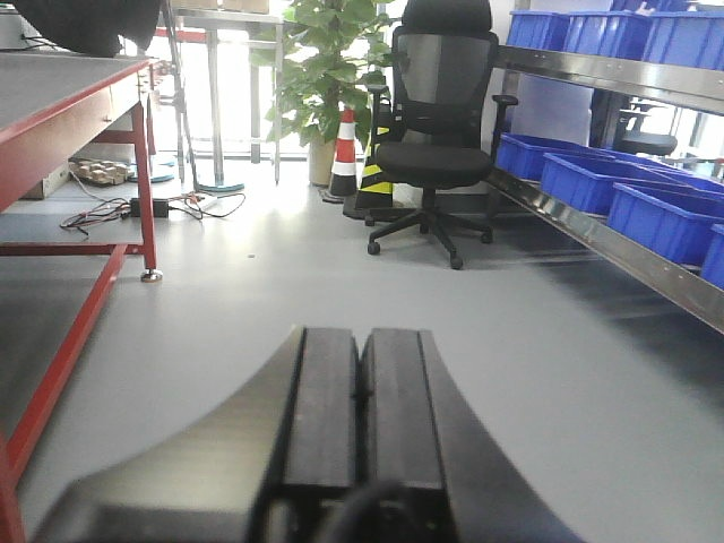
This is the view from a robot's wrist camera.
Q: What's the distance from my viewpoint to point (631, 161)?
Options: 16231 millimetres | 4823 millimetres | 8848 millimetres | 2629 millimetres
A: 2629 millimetres
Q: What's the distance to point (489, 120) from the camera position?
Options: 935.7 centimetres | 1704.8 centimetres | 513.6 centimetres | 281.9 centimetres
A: 281.9 centimetres
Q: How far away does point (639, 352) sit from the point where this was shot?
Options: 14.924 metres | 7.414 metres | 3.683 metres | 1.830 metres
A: 1.830 metres
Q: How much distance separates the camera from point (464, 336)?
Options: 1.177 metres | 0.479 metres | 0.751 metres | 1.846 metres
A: 1.846 metres
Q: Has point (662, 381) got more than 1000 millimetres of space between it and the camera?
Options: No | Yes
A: Yes
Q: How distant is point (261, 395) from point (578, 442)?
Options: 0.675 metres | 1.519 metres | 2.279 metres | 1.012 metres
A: 1.519 metres
